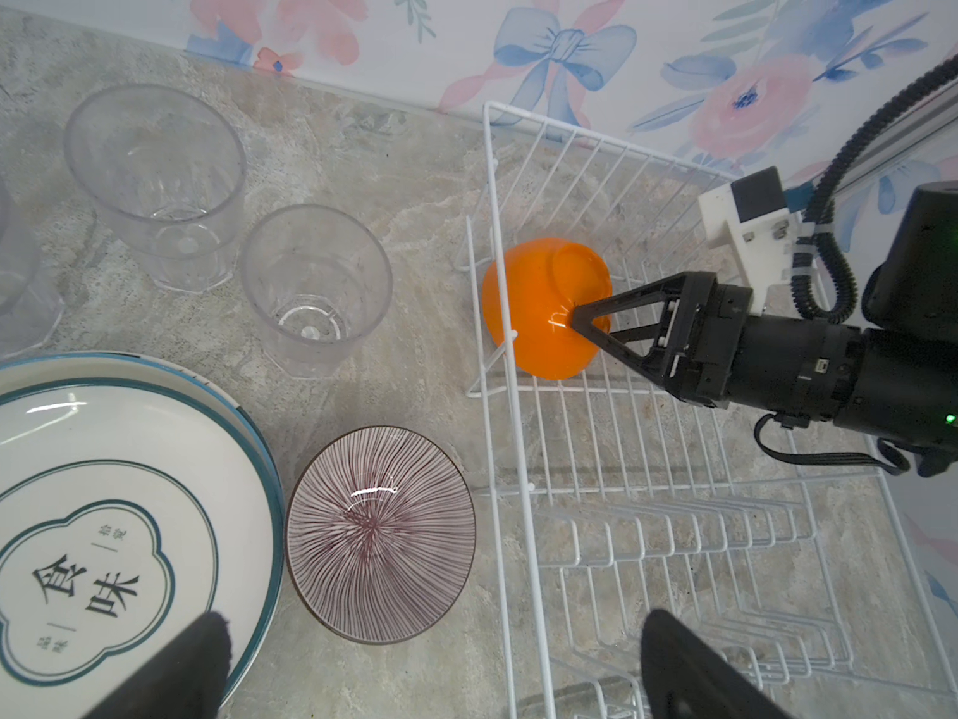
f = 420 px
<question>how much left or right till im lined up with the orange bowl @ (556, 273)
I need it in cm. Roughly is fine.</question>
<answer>10 centimeters right.</answer>
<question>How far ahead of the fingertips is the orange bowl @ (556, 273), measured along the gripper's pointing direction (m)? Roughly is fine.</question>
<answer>Approx. 0.26 meters.</answer>
